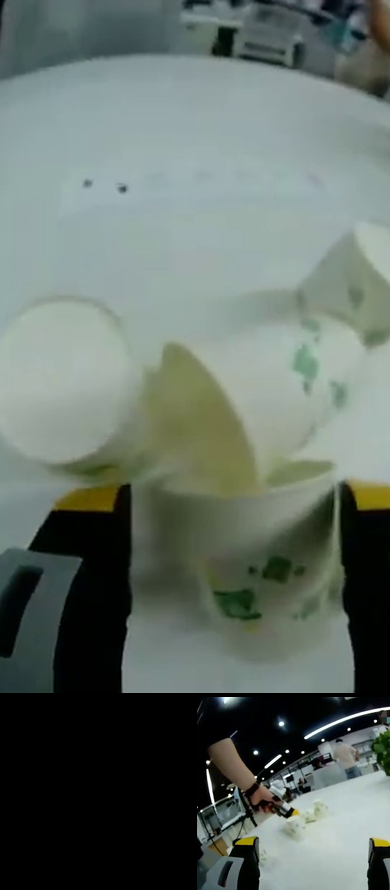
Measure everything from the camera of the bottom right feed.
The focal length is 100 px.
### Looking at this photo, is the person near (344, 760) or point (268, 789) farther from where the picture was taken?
person near (344, 760)

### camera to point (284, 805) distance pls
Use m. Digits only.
0.384

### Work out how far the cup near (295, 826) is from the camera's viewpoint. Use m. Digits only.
0.313

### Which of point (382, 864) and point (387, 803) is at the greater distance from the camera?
point (387, 803)

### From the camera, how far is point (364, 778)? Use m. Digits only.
0.711

